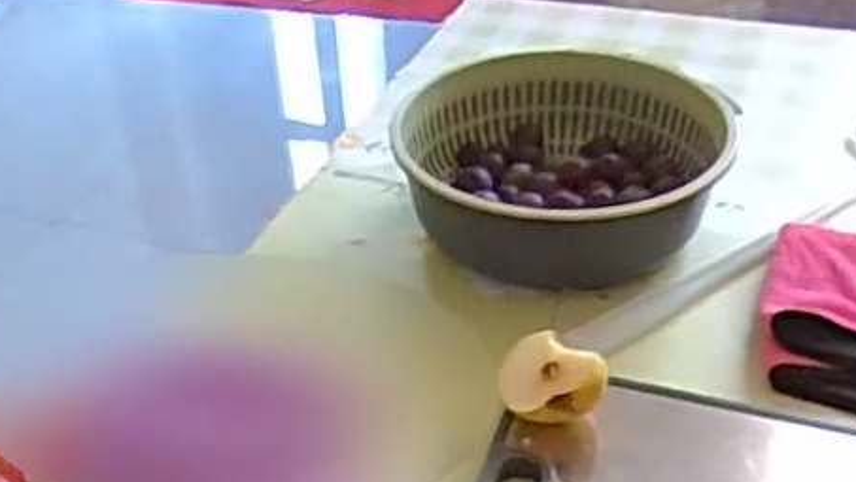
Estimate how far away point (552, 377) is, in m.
0.592
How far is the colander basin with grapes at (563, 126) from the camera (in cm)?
77.1
